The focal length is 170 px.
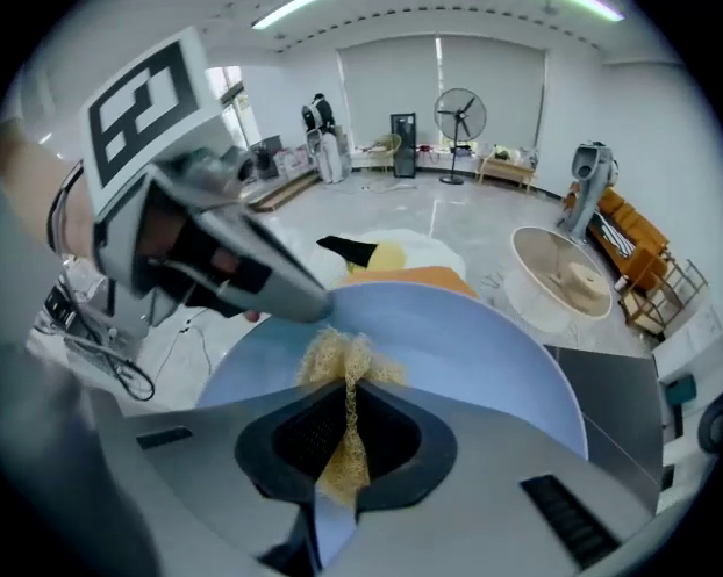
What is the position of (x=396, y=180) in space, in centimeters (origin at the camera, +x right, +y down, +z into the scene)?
(55.5, -168.4, 247.3)

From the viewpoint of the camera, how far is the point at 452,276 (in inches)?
26.53

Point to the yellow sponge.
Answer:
(335,358)

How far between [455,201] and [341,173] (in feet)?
6.57

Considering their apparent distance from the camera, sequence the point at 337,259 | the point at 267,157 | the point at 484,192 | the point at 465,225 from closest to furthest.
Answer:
the point at 337,259 → the point at 465,225 → the point at 484,192 → the point at 267,157

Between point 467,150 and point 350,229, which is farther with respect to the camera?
point 467,150

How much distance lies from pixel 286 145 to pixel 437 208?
3.44 m

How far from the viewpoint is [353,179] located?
2764mm

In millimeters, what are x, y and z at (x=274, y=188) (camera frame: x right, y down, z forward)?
(-1455, -1700, 2568)

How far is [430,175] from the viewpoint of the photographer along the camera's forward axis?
8.203ft

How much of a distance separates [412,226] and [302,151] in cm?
297.9

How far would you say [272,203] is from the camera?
2383 millimetres

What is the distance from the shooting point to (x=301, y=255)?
1516 mm

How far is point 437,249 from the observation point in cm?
97.2

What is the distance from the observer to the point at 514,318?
0.70m

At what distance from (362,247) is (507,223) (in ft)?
5.42

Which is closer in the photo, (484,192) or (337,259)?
(337,259)

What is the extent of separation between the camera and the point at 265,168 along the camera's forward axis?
293.2cm
